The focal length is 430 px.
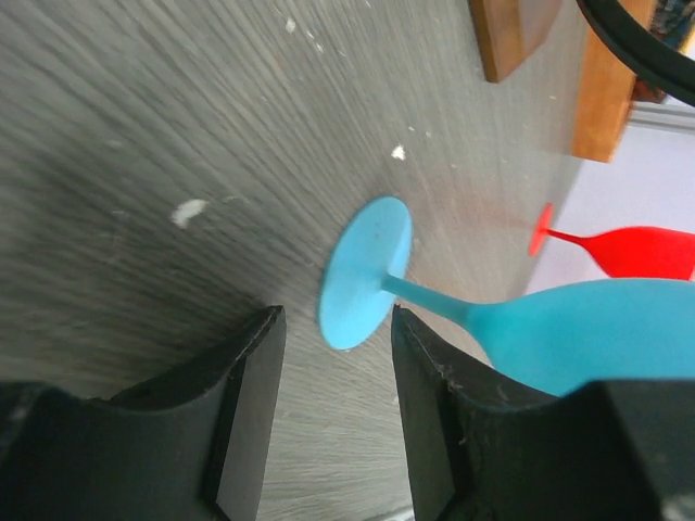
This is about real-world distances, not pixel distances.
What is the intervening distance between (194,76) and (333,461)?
217 mm

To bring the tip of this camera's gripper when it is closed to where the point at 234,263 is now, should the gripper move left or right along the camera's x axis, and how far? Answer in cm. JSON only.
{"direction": "left", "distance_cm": 3.0}

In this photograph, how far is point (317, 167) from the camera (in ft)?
0.479

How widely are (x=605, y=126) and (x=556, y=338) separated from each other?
449mm

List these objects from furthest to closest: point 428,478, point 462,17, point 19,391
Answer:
point 462,17 → point 428,478 → point 19,391

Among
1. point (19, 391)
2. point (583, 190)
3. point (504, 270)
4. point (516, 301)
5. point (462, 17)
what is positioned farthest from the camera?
point (583, 190)

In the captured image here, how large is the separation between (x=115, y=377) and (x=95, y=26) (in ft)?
0.261

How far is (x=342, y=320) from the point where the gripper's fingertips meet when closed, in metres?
0.046

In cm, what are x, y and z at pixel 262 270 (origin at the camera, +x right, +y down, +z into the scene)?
(-2.6, 0.2, 14.0)

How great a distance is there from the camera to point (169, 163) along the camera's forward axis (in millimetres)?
101

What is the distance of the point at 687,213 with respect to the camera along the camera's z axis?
662mm

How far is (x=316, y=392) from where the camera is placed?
0.200 meters

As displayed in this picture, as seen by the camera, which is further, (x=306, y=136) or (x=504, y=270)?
(x=504, y=270)

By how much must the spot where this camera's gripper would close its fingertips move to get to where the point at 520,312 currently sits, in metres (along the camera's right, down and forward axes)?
(0.065, -0.001, 0.000)

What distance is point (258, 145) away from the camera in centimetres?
12.1

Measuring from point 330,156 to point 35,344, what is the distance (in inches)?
4.01

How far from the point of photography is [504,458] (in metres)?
0.053

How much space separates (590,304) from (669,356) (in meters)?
0.026

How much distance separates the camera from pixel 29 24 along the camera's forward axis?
0.234 feet

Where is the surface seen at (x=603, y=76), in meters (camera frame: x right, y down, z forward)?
(0.263, -0.190, 0.424)

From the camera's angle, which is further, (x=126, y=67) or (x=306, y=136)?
(x=306, y=136)

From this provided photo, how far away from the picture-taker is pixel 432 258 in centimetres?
26.7

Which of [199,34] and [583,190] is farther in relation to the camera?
[583,190]

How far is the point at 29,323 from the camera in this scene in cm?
8.7

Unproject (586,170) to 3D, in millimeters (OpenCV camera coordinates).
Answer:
(435, -168, 750)

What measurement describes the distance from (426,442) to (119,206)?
8.6 centimetres

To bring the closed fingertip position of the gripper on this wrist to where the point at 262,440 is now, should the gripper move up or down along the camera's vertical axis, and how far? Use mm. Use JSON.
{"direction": "down", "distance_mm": 30}
